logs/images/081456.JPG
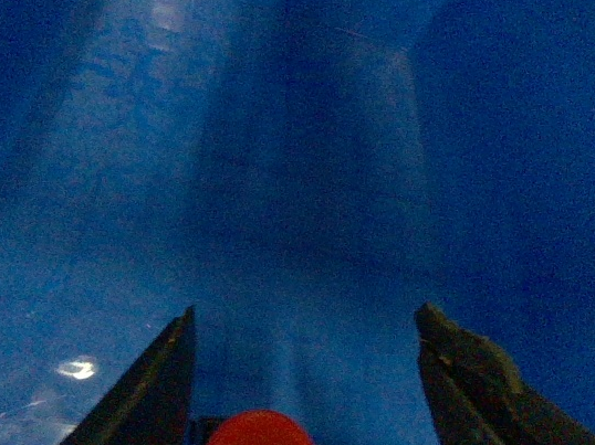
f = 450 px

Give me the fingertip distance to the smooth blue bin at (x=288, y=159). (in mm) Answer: approx 258 mm
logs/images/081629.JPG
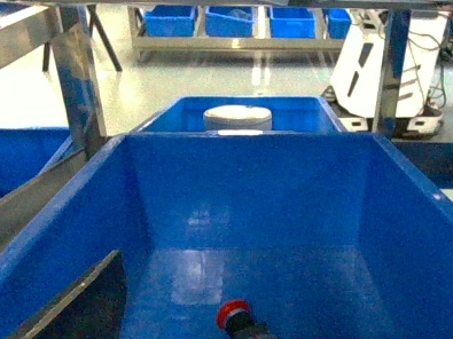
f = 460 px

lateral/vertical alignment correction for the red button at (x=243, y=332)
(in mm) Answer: It needs 34 mm to the left and 289 mm down.
